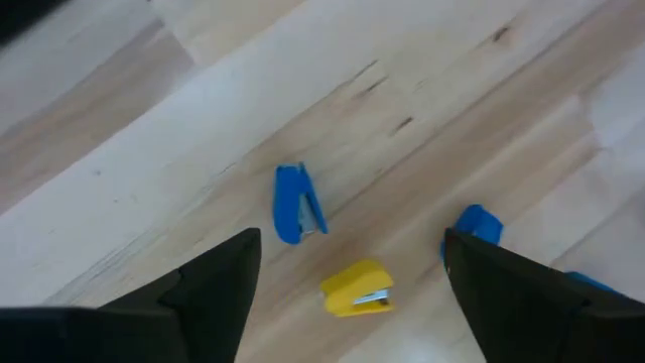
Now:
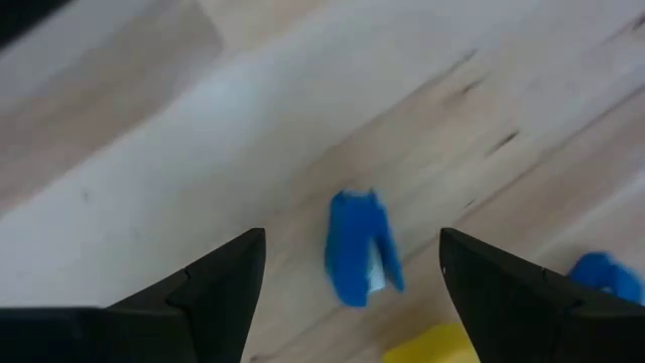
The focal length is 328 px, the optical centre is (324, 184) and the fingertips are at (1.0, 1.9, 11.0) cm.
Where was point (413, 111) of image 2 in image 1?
[332, 105]
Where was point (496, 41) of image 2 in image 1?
[392, 51]
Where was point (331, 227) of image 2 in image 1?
[275, 190]
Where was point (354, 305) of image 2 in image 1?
[290, 242]
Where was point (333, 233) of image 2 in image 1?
[273, 193]
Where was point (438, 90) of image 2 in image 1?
[349, 89]
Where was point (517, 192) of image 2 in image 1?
[414, 161]
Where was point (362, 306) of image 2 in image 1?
[297, 243]
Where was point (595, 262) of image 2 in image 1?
[471, 212]
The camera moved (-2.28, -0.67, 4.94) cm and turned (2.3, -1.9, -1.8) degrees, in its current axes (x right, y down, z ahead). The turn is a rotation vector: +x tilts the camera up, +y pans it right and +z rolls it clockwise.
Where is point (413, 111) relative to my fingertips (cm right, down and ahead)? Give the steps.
Match in image 1: (332, 105)
Lens distortion: small
Without the rotation = (332, 105) rotated by (-2.3, 1.9, 1.8) degrees = (345, 119)
Shift in x = 345 - 413 = -68 px
Pixels from centre = 345 - 324 = 21 px
Depth = (focal length · move right - pixels from centre · move ahead) / shift = (328 · (-2.28) - 21 · 4.94) / (-68) = (-747.84 - 103.74) / (-68) = -851.58 / (-68) = 12.5 cm
Right of the camera = (x - centre x) · depth / focal length = (413 - 324) · 12.5 / 328 = 3.4 cm
Down from the camera = (y - centre y) · depth / focal length = (111 - 184) · 12.5 / 328 = -2.8 cm
From the fingertips = (right, down, depth) - fingertips = (3.4, -2.8, 12.5) - (1.0, 1.9, 11.0) = (2.4, -4.7, 1.5) cm
Would closing now pinch that exact spot? no
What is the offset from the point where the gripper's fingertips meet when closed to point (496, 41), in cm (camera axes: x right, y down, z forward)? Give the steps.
Match in image 1: (392, 51)
Lens distortion: small
Without the rotation = (392, 51) rotated by (-2.3, 1.9, 1.8) degrees = (406, 67)
Shift in x = 406 - 496 = -90 px
Pixels from centre = 406 - 324 = 82 px
Depth = (focal length · move right - pixels from centre · move ahead) / shift = (328 · (-2.28) - 82 · 4.94) / (-90) = (-747.84 - 405.08) / (-90) = -1152.92 / (-90) = 12.8 cm
Right of the camera = (x - centre x) · depth / focal length = (496 - 324) · 12.8 / 328 = 6.7 cm
Down from the camera = (y - centre y) · depth / focal length = (41 - 184) · 12.8 / 328 = -5.6 cm
From the fingertips = (right, down, depth) - fingertips = (6.7, -5.6, 12.8) - (1.0, 1.9, 11.0) = (5.7, -7.5, 1.8) cm
Would closing now pinch that exact spot? no
